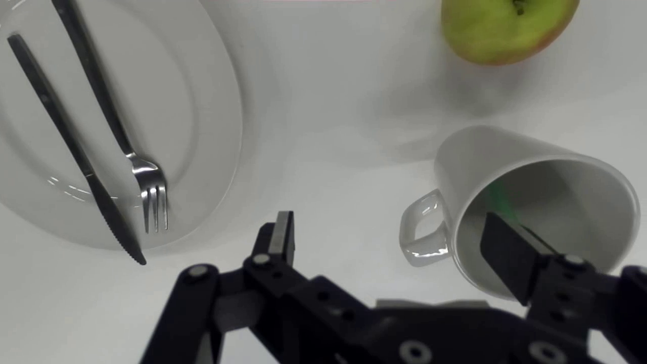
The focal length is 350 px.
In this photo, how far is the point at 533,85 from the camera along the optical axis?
0.256 meters

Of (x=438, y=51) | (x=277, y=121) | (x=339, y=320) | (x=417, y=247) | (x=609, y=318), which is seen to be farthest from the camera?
(x=277, y=121)

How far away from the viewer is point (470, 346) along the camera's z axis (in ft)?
0.248

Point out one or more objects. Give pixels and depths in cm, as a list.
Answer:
- handle (427,251): 21.9 cm
- fork (110,110): 27.4 cm
- knife (76,147): 28.6 cm
- plate (218,131): 26.9 cm

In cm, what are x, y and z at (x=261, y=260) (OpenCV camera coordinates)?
(-1.9, 2.6, 11.3)

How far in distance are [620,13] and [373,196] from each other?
212 millimetres

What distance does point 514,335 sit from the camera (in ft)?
0.250

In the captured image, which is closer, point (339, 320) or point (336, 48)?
point (339, 320)

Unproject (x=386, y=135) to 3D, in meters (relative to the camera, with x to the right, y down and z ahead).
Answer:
(0.055, -0.037, 0.279)

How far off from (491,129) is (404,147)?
0.209 ft

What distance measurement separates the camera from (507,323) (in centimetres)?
8.1

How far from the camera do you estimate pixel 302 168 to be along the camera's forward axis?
296 mm

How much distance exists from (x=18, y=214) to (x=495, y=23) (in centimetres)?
40.0

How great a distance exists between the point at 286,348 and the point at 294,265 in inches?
9.42

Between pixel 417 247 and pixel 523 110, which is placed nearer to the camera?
pixel 417 247

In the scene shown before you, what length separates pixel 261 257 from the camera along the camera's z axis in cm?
11.5

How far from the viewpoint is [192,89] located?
264 millimetres

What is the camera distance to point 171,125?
280mm
